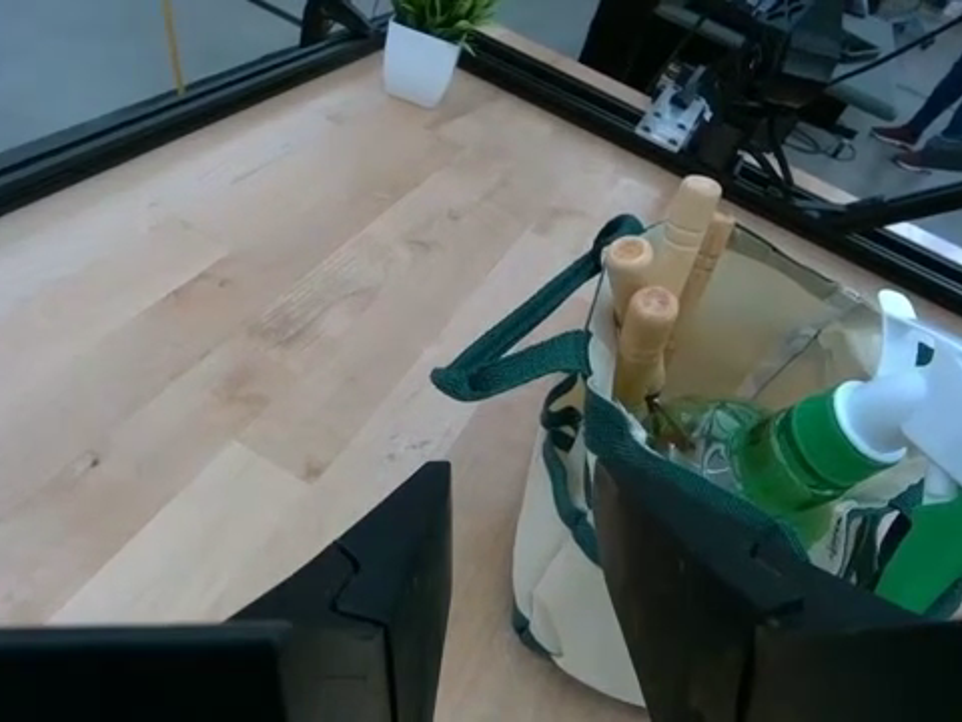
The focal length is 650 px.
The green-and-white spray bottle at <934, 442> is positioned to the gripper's right.
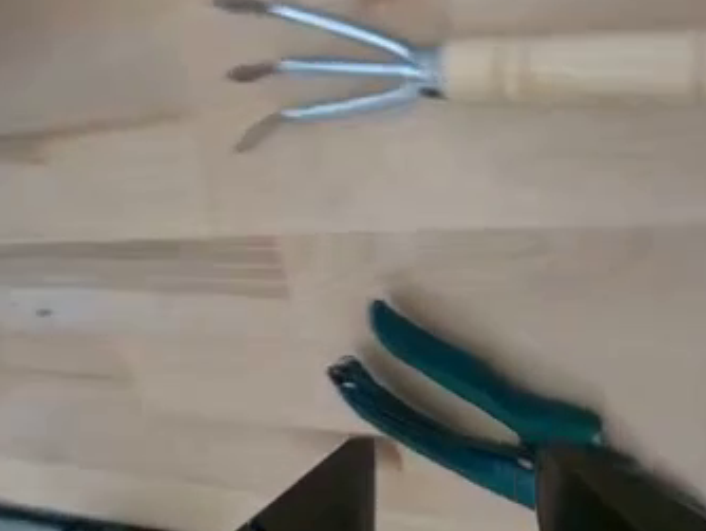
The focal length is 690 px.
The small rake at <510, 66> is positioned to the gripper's right.
